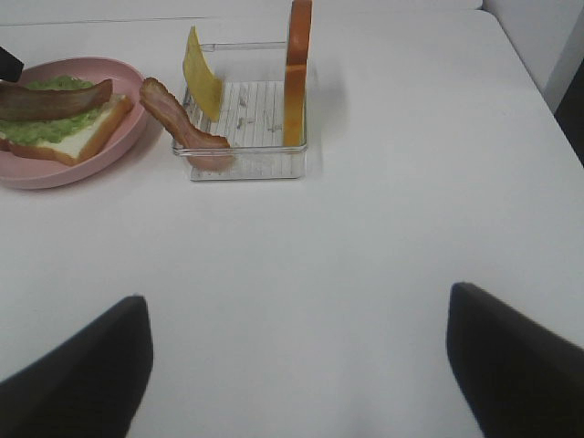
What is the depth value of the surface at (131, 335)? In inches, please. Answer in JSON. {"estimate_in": 4.1}
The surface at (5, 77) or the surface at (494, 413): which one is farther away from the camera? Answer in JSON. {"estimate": "surface at (5, 77)"}
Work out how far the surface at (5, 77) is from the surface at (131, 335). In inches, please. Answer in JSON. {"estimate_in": 20.0}
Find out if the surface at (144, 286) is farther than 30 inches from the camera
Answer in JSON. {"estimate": false}
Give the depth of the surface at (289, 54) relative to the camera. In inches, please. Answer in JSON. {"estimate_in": 16.6}
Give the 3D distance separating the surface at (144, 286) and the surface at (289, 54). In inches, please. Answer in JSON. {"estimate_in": 9.7}
